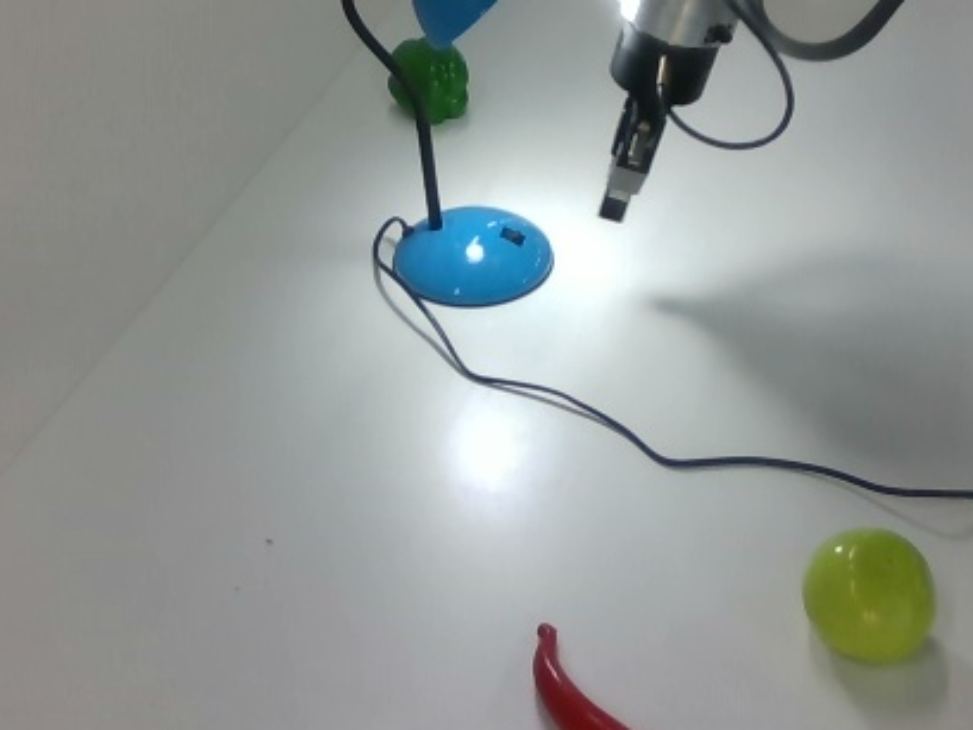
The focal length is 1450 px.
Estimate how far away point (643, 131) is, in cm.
109.9
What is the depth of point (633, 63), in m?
1.08
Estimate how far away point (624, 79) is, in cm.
108.9
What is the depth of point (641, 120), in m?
1.10
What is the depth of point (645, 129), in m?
1.10
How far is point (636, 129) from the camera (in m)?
1.10
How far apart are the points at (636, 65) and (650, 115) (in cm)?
4.1
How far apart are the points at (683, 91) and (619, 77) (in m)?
0.05
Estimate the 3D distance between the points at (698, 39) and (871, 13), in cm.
16.2
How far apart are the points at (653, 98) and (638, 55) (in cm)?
3.4
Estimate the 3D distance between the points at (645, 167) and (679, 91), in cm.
6.1
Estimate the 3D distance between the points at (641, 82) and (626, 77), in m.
0.01
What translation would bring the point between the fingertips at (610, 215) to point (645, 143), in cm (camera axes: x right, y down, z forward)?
1.8, -4.9, -8.7
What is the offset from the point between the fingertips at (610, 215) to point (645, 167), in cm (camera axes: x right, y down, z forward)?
1.7, -3.0, -10.3
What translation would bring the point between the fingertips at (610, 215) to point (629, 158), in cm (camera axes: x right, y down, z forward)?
0.4, -3.7, -10.2
